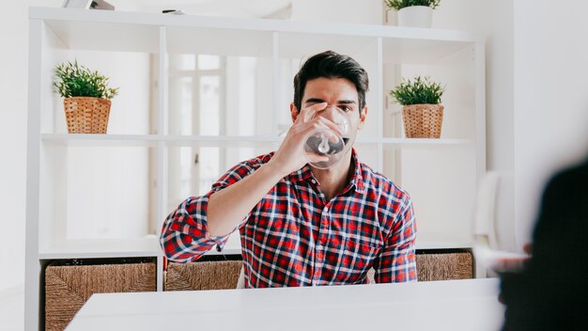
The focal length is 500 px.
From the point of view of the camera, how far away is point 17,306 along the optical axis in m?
2.85

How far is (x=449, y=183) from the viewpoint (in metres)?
2.15

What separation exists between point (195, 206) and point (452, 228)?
1364 mm

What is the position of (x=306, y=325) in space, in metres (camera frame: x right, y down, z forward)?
(0.01, 0.11, 0.35)

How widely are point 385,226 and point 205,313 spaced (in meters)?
0.92

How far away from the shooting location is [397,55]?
2.09 m

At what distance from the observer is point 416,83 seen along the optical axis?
1.93m

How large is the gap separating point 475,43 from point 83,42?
1.49m

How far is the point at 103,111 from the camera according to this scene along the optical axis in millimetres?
1753

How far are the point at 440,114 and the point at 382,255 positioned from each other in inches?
34.6

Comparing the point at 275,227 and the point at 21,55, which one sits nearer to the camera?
the point at 275,227

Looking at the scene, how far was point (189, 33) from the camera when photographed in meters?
1.80

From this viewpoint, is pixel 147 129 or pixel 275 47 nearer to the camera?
pixel 275 47

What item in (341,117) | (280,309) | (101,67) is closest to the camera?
(280,309)

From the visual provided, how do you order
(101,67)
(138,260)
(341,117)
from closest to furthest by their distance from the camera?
1. (341,117)
2. (138,260)
3. (101,67)

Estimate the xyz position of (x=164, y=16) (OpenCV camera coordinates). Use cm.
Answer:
(-44, -51, 171)

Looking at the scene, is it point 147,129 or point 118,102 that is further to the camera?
point 147,129

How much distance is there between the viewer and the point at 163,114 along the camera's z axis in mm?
1800

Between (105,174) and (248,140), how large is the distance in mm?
3598

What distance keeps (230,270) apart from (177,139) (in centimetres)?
50

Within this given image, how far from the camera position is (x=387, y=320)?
34 cm

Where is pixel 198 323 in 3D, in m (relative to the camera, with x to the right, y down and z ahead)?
(-0.07, 0.12, 0.38)

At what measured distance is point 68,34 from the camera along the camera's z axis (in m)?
1.78
